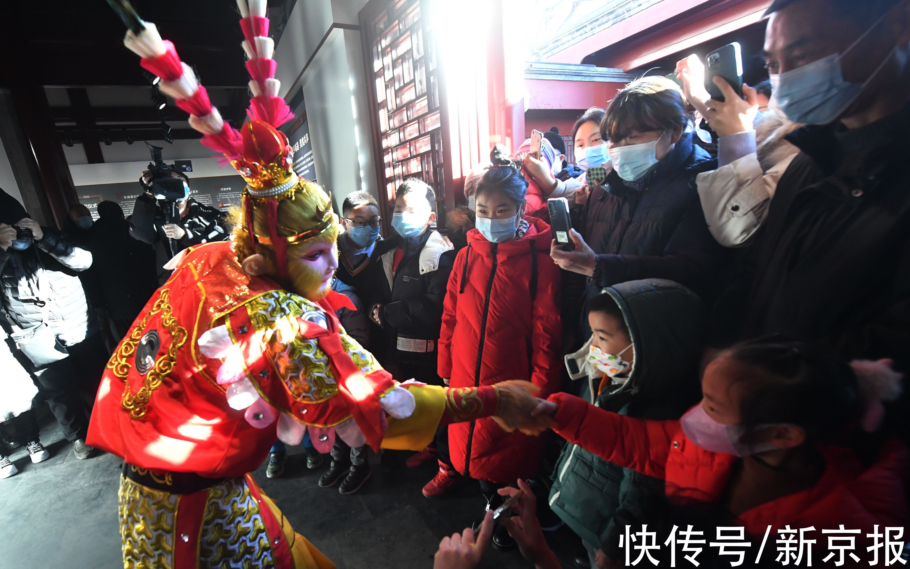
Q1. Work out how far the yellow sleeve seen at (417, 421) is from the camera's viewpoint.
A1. It's 743 mm away.

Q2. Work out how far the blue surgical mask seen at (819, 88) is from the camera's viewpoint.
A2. It's 647 mm away.

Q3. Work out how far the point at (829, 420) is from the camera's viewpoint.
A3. It's 595 mm away.

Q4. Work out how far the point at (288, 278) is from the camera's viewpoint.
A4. It's 809 mm away.

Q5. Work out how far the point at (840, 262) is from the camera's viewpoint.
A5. It's 641 mm away.

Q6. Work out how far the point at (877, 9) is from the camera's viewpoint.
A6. It's 601 mm away.

